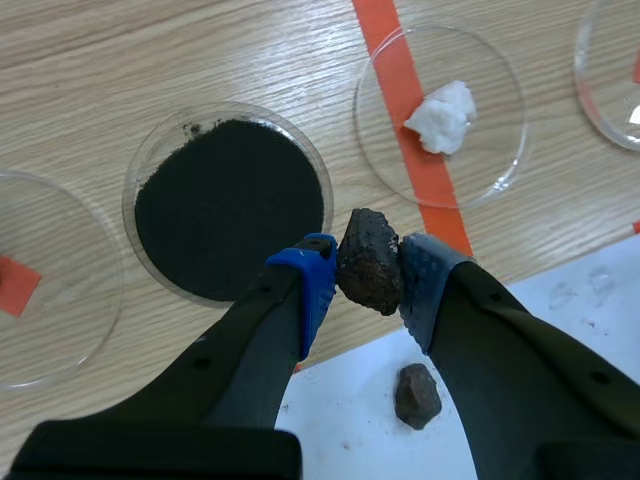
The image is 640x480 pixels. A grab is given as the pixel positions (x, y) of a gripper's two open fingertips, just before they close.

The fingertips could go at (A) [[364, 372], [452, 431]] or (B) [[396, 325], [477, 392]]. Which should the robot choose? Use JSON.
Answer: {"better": "A", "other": "misses"}

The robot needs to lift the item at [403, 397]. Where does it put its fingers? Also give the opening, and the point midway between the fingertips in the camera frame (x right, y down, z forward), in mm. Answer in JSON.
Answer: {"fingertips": [[374, 386], [456, 401]], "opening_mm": 45, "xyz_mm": [47, 75, 198]}

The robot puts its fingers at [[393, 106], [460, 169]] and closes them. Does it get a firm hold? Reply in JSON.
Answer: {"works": true}

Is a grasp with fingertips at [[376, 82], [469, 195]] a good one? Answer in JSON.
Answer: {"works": true}

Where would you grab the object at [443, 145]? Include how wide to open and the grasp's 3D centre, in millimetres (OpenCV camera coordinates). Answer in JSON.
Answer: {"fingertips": [[403, 86], [469, 167]], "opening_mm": 53, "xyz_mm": [57, -61, 198]}

